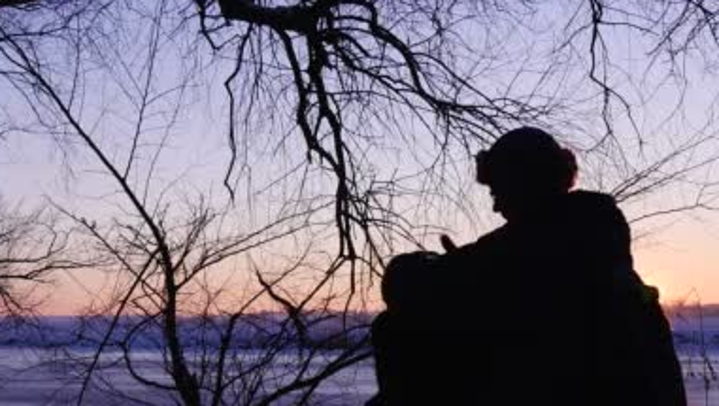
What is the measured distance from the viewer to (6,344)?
261 inches

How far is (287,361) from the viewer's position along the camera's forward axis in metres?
6.55

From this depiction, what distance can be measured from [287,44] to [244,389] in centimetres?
229

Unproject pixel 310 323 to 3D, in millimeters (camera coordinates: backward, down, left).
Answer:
(-6443, 770, 314)

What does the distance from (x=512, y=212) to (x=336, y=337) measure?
336cm

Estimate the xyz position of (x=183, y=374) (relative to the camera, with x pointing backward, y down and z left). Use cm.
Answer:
(-623, 107, 109)

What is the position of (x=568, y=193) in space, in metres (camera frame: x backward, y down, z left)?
(-3.13, -0.03, -0.63)

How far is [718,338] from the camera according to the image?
31365mm

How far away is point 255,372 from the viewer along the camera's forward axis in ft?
21.2

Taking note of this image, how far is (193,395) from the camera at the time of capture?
20.7ft

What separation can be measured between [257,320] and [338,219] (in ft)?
2.98

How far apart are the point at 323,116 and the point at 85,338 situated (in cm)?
204

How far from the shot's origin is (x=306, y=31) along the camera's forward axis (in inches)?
213

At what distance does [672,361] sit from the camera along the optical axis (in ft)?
10.4

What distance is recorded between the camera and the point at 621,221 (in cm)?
312

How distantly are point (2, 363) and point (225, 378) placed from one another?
11459 mm

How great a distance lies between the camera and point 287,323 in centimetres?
646
